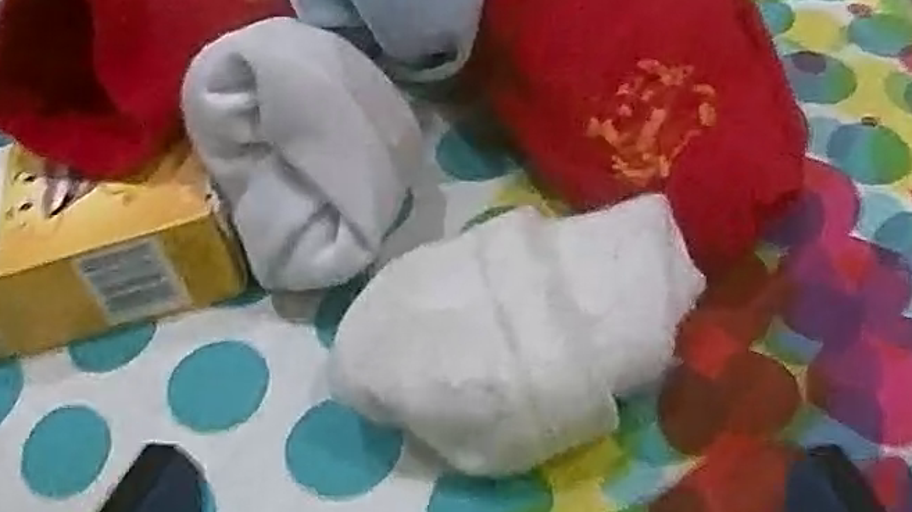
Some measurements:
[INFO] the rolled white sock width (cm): 5
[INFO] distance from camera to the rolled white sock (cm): 15
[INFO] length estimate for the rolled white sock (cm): 7
